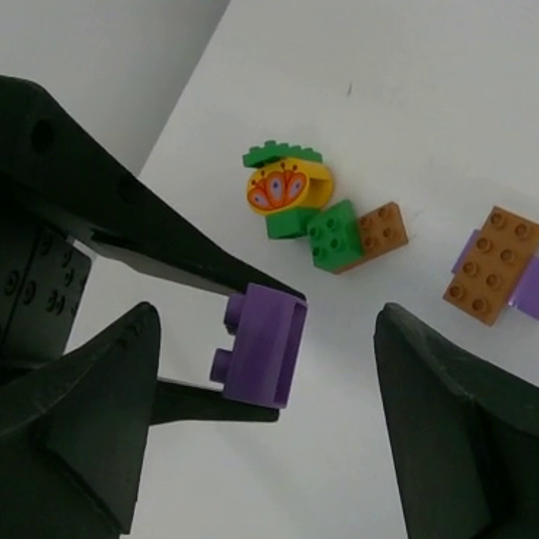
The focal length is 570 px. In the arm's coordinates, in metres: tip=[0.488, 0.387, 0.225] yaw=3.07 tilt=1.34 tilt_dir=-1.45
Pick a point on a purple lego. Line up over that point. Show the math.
Purple lego: at (265, 318)
Going straight down, the gripper lands at: (293, 325)
Error right in the image ≈ -0.007 m
Error up in the image ≈ 0.002 m
Image right, in the arm's axes = (cos(yaw), sin(yaw)) = (cos(3.07), sin(3.07)) = (-0.997, 0.072)
Image up, in the arm's axes = (-sin(yaw), cos(yaw)) = (-0.072, -0.997)
Move = error right · image right + error up · image up = -0.007 · (-0.997, 0.072) + 0.002 · (-0.072, -0.997) = (0.007, -0.002) m
Goal = tip + move = (0.488, 0.387) + (0.007, -0.002) = (0.495, 0.385) m
Length of the move = √(0.007² + (-0.002)²) = 0.007 m
Lined up to begin with (within 0.02 m)? 0.007 < 0.02, so yes
